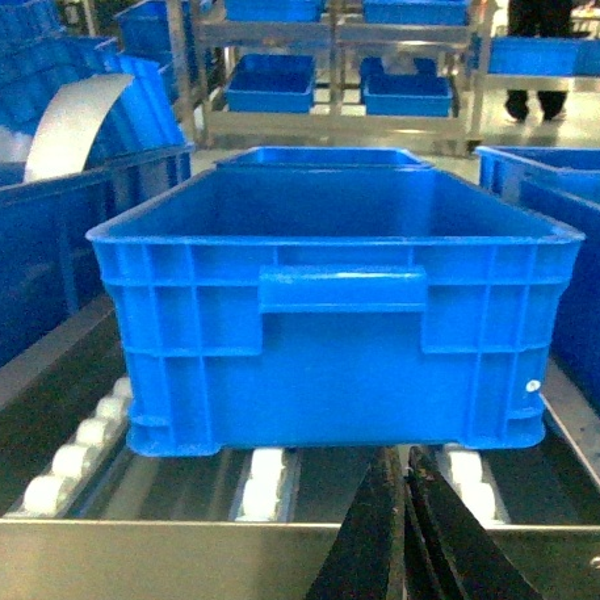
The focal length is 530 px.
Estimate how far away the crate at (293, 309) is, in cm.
35.1
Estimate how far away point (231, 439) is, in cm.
38.5
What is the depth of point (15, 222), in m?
0.495
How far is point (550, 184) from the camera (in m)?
0.693
